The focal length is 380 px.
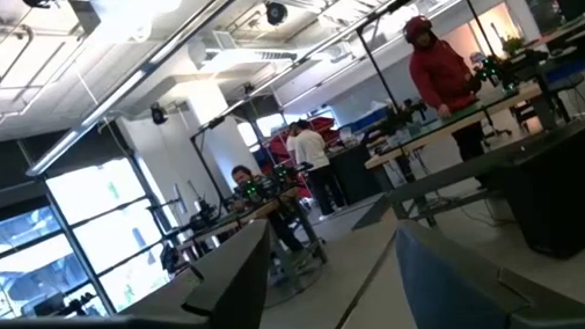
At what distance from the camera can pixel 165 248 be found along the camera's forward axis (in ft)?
17.856

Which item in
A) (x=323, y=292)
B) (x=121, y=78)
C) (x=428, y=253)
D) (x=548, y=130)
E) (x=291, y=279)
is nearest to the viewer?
(x=428, y=253)

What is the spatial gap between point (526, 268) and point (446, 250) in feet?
7.655

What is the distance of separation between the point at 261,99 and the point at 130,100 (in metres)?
1.930

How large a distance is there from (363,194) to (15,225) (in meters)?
4.654

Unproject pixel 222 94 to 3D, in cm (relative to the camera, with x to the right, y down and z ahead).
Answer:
(-108.4, -109.8, 603.5)

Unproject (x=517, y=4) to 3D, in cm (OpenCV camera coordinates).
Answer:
(309.4, -220.6, 511.0)

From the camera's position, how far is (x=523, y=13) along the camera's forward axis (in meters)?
5.074

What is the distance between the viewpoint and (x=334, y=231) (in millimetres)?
4500

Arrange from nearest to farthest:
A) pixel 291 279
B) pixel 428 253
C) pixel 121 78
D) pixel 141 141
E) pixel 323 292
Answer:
pixel 428 253
pixel 323 292
pixel 291 279
pixel 121 78
pixel 141 141

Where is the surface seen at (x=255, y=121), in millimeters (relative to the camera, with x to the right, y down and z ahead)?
(-561, -664, 5872)

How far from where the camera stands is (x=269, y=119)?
606.2 cm

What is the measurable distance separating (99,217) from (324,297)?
410.4cm

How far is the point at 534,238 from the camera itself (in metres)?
2.025

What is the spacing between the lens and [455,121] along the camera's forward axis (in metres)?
2.295

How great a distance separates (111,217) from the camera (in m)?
5.589

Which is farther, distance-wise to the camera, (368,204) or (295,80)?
(295,80)

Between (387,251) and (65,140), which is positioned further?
(65,140)

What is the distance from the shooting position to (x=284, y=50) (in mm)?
5913

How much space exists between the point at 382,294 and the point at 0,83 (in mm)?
4385

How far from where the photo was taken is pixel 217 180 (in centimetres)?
573.5

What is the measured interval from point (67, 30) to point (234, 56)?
1.998m

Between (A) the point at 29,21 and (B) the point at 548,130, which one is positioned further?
(A) the point at 29,21
